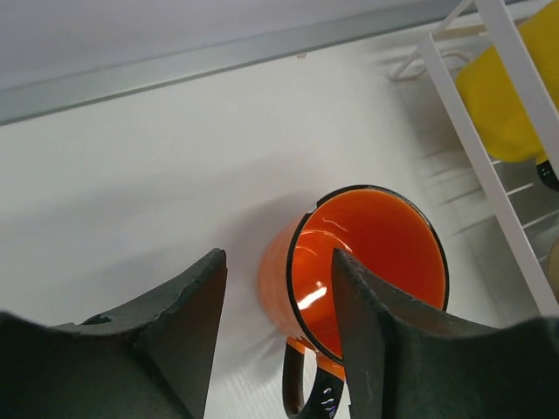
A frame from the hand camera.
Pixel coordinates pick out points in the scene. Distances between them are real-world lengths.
I'd like to know the distance between the spot at pixel 130,307 and the spot at pixel 439,187.
Answer:
approximately 274 mm
How much greater is the camera distance to the spot at pixel 404,30 than to the spot at pixel 458,104?
Answer:
approximately 76 mm
How far away does the spot at pixel 247,241 sit from the point where this was shot?
Answer:
approximately 237 mm
Pick the nearer of the spot at pixel 528,43 and the spot at pixel 439,187.
Answer:
the spot at pixel 528,43
If I'm looking through this camera, how far away is the spot at pixel 325,330?
Answer:
approximately 228 mm
